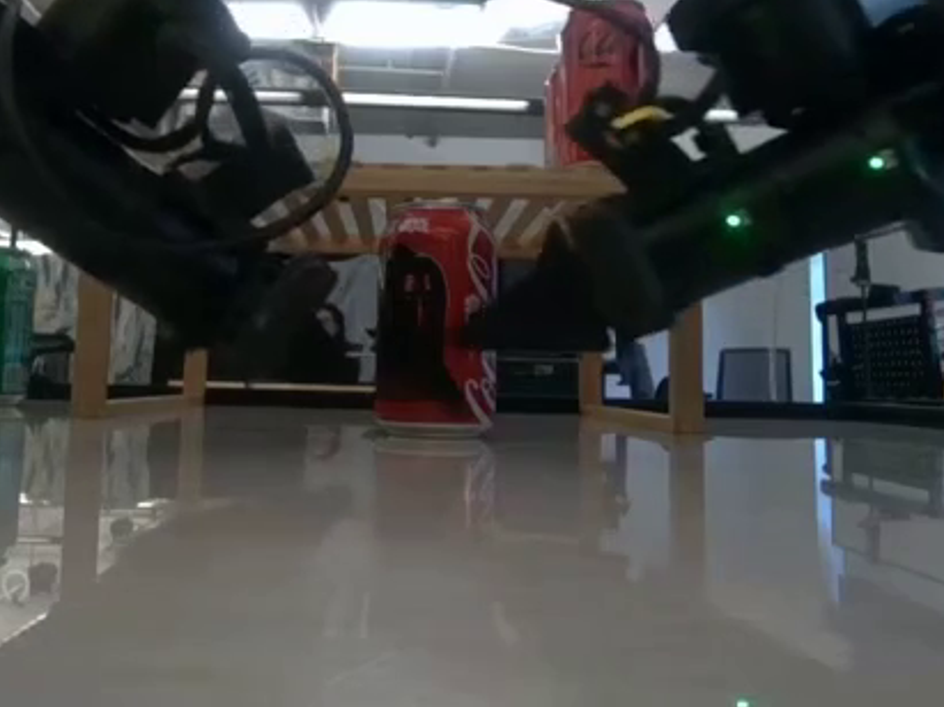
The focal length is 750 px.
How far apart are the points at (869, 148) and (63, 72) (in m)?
0.333
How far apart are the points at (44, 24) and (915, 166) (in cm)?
37.0
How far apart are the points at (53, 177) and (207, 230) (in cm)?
7.0
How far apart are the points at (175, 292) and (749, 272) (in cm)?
26.1
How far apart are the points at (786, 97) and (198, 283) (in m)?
0.274
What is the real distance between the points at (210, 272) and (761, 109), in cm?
26.4
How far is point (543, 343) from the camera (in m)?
0.333
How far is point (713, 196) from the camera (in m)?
0.332
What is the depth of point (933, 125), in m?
0.326
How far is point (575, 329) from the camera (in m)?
0.322
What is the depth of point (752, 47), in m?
0.320
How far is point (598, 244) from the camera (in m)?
0.284
